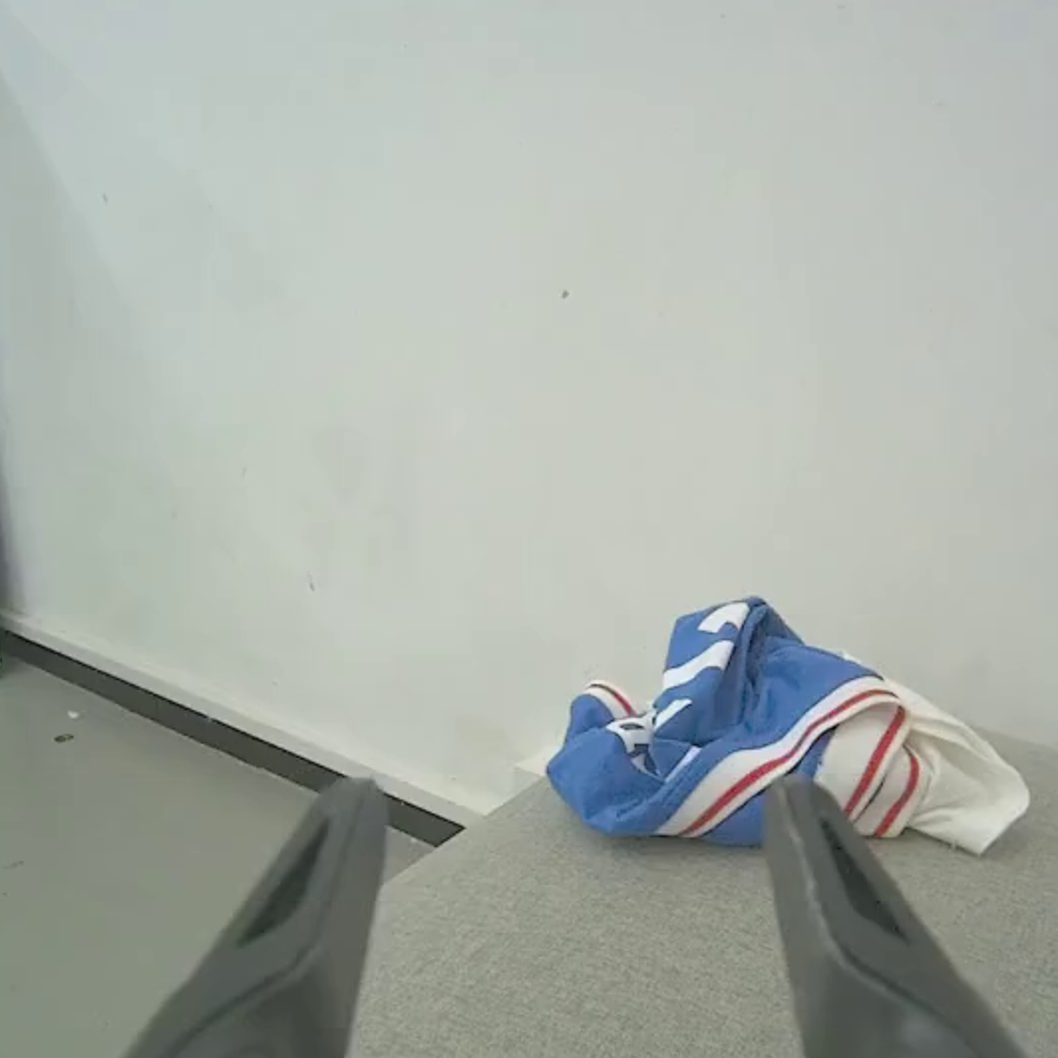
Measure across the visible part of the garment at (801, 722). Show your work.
Real size ≈ 19.0 cm
Endpoints: (571, 717), (966, 727)
Size in the image = √((966 − 571)² + (727 − 717)²) = 395 px
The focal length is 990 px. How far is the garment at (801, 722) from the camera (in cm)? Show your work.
Depth = focal length × real size / size in the image = 990 × 19.0 / 395 = 47.6 cm
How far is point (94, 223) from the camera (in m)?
1.09
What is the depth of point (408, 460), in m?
0.96
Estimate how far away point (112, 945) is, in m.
0.95
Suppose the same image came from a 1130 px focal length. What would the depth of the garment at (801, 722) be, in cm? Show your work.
Depth = focal length × real size / size in the image = 1130 × 19.0 / 395 = 54.4 cm
